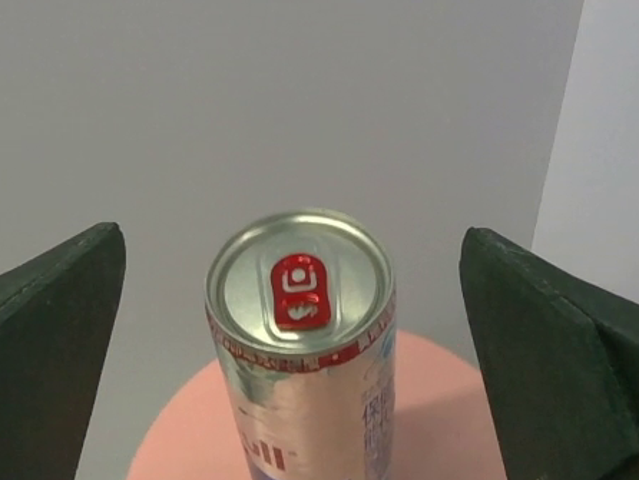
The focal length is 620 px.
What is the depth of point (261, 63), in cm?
37.2
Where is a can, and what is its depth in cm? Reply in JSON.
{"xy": [301, 288], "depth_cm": 16.2}
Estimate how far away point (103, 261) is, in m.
0.134
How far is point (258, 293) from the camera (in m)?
0.163
